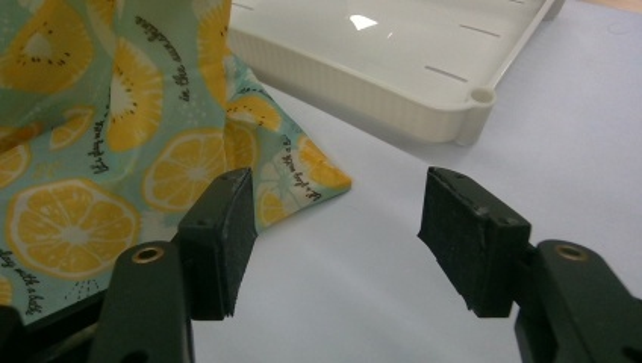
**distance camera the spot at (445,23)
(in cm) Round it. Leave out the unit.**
30

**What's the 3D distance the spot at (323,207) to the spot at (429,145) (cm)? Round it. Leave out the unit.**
9

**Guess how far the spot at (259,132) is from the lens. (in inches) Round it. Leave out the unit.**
8

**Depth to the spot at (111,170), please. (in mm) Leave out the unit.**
161

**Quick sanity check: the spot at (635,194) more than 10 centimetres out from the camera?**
Yes

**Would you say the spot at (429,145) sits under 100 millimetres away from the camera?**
No

